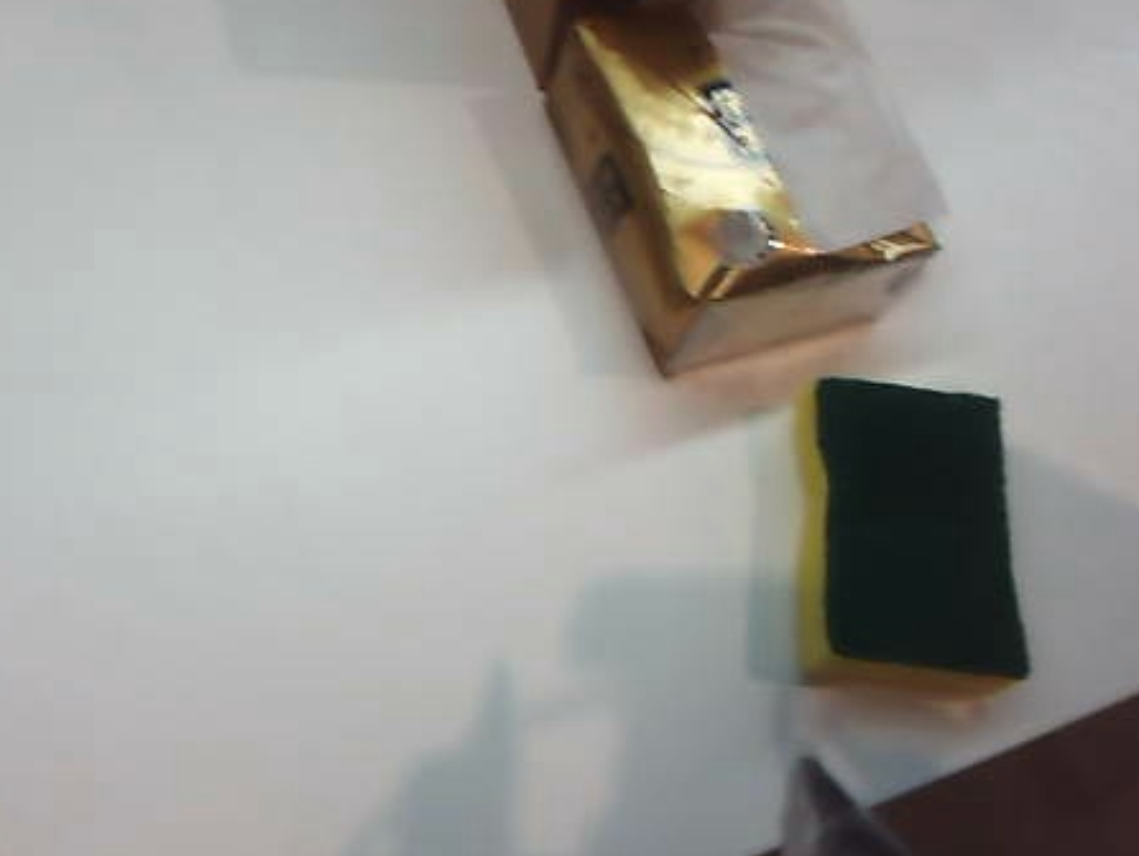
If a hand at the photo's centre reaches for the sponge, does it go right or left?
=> Right.
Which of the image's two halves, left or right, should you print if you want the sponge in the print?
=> Right.
